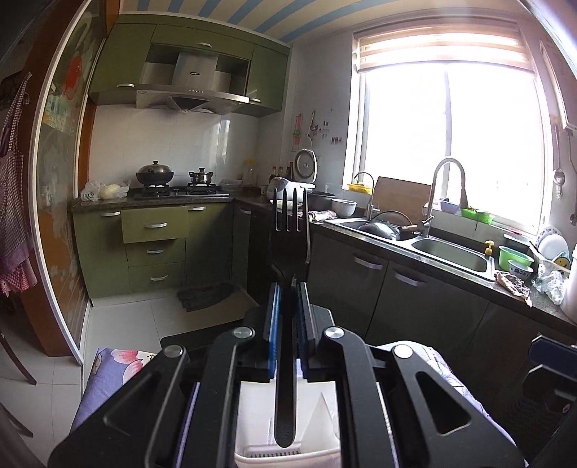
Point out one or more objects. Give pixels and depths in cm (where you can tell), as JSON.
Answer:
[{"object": "white utensil holder", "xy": [324, 424]}, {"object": "black fork", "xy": [290, 233], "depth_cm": 14.1}]

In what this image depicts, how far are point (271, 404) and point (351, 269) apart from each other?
698 millimetres

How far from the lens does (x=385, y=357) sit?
68 millimetres

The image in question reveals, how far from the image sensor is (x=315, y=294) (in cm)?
106.6

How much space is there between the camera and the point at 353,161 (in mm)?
1540

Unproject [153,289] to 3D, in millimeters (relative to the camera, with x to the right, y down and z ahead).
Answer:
(-1034, 416, 1462)

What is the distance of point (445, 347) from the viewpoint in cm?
54.1

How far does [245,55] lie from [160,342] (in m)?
2.33

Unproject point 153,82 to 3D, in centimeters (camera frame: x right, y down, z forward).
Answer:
(-119.7, -137.5, 136.2)

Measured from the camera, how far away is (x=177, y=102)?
4.637 ft

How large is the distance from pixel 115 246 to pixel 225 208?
2.903ft

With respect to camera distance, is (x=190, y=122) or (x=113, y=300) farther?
(x=190, y=122)

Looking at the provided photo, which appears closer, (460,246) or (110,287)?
(460,246)

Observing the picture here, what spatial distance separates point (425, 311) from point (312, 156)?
4.085ft

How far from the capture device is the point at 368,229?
3.407 feet

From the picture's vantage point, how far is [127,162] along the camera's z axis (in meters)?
1.49

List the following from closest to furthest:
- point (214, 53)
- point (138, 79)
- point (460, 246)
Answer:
point (460, 246), point (138, 79), point (214, 53)

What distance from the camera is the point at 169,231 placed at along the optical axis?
1.34 meters
